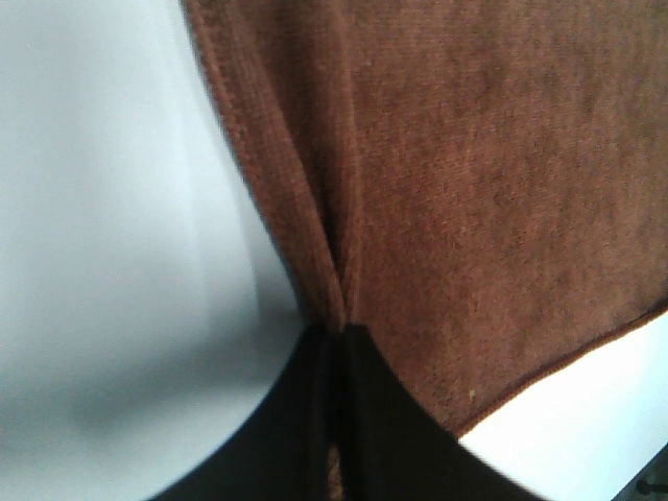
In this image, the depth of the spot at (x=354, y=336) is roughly 11.0 cm.
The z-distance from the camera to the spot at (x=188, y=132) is 10.4 cm.
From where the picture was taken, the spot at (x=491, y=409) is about 17.6 cm away.
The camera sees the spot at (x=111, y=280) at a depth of 9.9 cm.
